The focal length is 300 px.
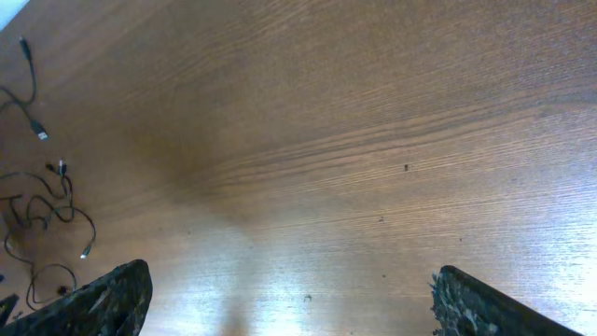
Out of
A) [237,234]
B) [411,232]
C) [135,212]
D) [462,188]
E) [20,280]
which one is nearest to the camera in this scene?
[462,188]

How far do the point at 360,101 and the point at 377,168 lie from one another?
0.256 ft

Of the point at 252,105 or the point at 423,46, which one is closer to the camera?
the point at 423,46

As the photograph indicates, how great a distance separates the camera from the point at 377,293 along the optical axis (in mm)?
381

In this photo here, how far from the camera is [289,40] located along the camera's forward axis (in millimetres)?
354

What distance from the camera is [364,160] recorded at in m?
0.350

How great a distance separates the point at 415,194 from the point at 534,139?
0.391ft

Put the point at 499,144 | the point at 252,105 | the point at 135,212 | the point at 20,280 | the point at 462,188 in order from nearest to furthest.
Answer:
the point at 499,144, the point at 462,188, the point at 252,105, the point at 135,212, the point at 20,280

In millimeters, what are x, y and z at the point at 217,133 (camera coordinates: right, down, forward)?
(-111, -49, 430)

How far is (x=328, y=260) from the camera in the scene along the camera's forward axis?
0.400 m

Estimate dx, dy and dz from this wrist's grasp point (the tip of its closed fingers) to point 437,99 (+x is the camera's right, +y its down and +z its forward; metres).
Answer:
(0.143, -0.103, 0.208)

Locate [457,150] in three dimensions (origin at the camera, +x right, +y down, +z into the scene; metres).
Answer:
(0.164, -0.017, 0.306)

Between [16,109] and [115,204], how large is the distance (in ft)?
1.082

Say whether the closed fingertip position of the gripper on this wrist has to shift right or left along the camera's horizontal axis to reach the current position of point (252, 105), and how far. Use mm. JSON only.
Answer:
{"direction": "left", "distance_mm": 57}

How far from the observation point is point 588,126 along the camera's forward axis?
10.20 inches

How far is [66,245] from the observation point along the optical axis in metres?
0.683

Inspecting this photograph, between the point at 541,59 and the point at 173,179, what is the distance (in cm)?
48.3

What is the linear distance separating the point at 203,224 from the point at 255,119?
199 millimetres

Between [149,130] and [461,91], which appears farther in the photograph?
[149,130]

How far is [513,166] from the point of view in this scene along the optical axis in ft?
0.948

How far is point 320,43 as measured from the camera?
340 millimetres

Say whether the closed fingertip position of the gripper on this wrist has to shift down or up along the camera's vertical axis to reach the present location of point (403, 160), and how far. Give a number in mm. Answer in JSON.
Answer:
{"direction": "up", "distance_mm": 43}

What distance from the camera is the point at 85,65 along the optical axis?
20.41 inches

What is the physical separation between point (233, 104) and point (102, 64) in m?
0.270

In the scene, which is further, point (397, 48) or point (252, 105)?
point (252, 105)

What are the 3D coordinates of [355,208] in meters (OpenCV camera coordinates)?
(0.073, 0.050, 0.367)

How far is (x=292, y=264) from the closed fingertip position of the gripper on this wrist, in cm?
34.8
